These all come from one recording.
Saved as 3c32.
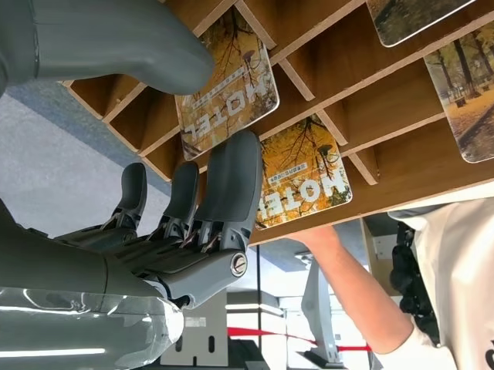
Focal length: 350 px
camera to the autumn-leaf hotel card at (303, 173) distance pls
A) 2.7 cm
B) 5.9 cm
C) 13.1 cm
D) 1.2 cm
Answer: C) 13.1 cm
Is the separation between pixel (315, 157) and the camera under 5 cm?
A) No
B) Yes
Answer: A) No
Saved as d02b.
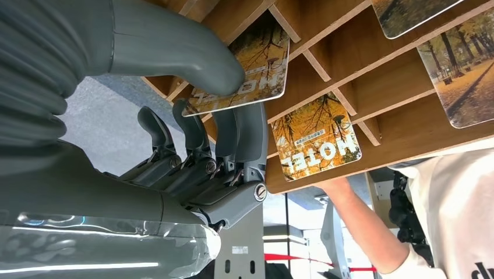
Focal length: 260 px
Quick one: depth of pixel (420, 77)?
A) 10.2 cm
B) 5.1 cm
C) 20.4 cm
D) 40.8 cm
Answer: A) 10.2 cm
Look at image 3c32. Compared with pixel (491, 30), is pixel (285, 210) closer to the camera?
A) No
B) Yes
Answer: A) No
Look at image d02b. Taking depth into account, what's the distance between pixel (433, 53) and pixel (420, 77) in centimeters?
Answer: 1.1 cm.
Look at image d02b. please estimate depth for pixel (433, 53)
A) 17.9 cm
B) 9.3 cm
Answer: B) 9.3 cm
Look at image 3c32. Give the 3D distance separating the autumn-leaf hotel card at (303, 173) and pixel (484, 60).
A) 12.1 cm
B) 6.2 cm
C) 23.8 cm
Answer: B) 6.2 cm
